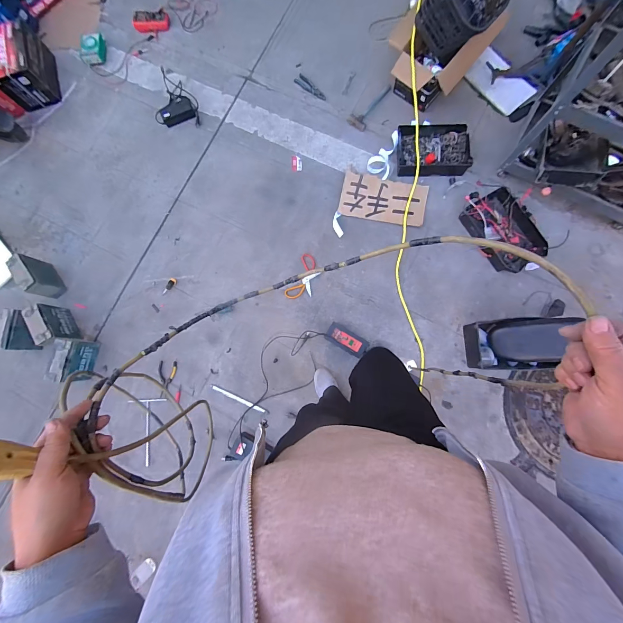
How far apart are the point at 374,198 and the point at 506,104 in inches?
30.89

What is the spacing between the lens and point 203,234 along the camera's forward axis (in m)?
1.384

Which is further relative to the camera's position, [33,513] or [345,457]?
[33,513]

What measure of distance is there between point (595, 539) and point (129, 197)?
5.723 feet

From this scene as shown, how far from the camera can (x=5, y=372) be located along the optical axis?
125.0 cm

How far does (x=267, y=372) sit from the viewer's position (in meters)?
1.275

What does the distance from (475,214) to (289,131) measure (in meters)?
0.961

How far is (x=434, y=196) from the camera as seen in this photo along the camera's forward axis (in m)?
1.367

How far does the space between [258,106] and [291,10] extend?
573 millimetres

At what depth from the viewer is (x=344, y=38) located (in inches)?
59.27

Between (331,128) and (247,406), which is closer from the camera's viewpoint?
(247,406)

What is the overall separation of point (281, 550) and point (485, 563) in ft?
0.379

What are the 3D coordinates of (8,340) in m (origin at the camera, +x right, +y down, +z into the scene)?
(-1.185, 0.115, 1.162)

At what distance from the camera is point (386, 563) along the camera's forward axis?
17.0 centimetres

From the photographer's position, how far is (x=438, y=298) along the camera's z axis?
4.338 ft

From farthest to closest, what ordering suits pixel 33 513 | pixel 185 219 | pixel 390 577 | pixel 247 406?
pixel 185 219 > pixel 247 406 > pixel 33 513 > pixel 390 577

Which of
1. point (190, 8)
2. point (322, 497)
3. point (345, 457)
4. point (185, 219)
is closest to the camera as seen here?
point (322, 497)

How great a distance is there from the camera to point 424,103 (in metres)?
1.377

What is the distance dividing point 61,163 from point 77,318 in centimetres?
80.1

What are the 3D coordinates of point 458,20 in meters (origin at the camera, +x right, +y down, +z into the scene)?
(0.589, -1.166, 1.190)

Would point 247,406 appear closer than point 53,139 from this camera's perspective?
Yes

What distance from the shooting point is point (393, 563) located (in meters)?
0.170

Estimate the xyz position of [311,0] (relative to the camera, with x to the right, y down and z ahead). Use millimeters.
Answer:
(-1, -1611, 1538)
